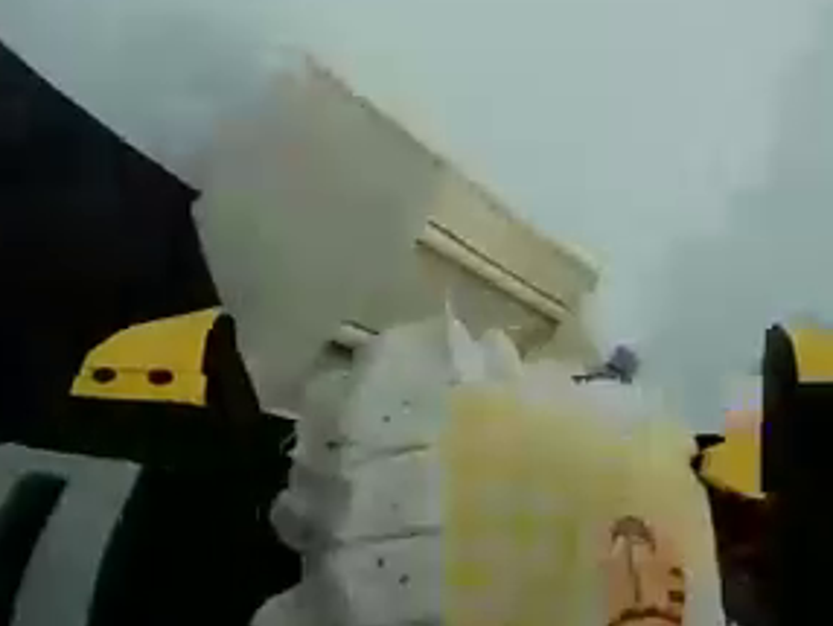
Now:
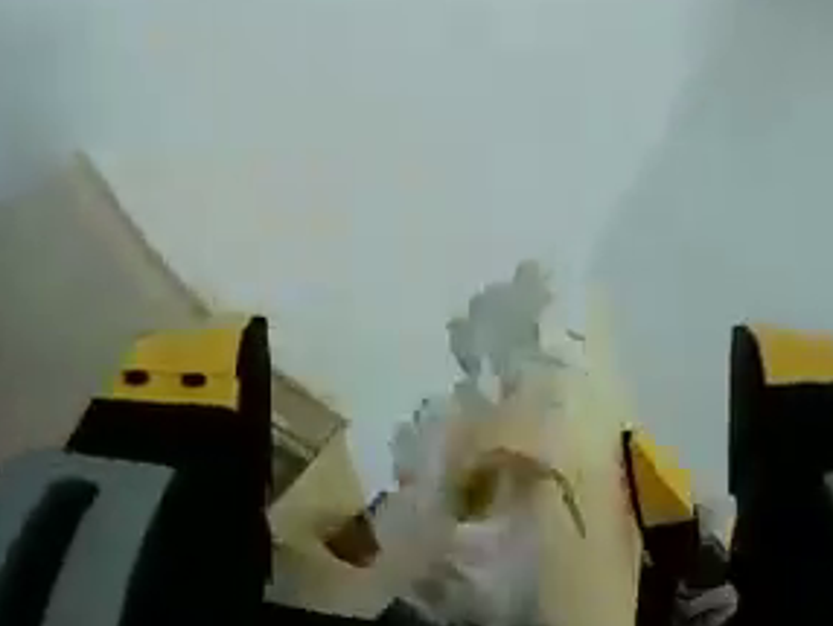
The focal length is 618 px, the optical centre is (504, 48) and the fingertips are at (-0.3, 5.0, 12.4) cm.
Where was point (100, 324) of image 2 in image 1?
[354, 205]
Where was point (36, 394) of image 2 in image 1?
[288, 285]
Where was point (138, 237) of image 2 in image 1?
[377, 116]
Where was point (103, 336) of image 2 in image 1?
[359, 215]
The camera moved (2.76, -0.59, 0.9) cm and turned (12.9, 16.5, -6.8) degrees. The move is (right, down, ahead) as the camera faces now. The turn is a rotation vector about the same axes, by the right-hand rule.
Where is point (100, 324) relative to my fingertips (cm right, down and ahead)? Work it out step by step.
Match in image 1: (354, 205)
Lens distortion: too large to triangulate
Depth by eye ≈ 21.5 cm
Right of the camera ≈ -18.3 cm
Down from the camera ≈ 12.5 cm
Offset = (right, down, depth) − fingertips = (-18.3, 12.5, 21.5) − (-0.3, 5.0, 12.4) = (-18.0, 7.5, 9.1) cm
Between the fingers? no
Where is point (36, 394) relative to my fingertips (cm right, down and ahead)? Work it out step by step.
Match in image 1: (288, 285)
Lens distortion: too large to triangulate
Depth by eye ≈ 18.6 cm
Right of the camera ≈ -21.3 cm
Down from the camera ≈ 15.8 cm
Offset = (right, down, depth) − fingertips = (-21.3, 15.8, 18.6) − (-0.3, 5.0, 12.4) = (-21.0, 10.8, 6.2) cm
Between the fingers? no
